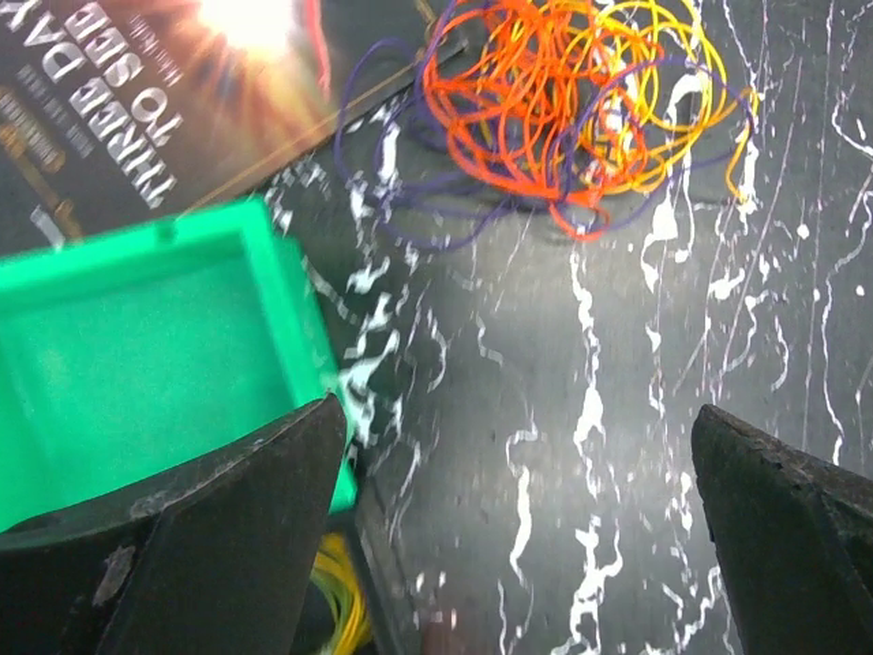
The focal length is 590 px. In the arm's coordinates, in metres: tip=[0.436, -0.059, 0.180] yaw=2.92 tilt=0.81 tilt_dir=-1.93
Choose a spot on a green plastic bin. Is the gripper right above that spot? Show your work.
Green plastic bin: pixel (141, 341)
Spot straight below the gripper: (474, 343)
Offset right in the picture ≈ -0.162 m
Offset up in the picture ≈ 0.002 m
Picture right, in the arm's axes = (cos(yaw), sin(yaw)) = (cos(2.92), sin(2.92)) = (-0.976, 0.220)
Picture up, in the arm's axes = (-sin(yaw), cos(yaw)) = (-0.220, -0.976)
Move = offset right × picture right + offset up × picture up = -0.162 × (-0.976, 0.220) + 0.002 × (-0.220, -0.976) = (0.158, -0.038) m
New position = tip + move = (0.436, -0.059) + (0.158, -0.038) = (0.594, -0.097) m
Length of the move = √(0.158² + (-0.038)²) = 0.163 m
Lined up (within 0.02 m)? 0.163 ≥ 0.02, so no
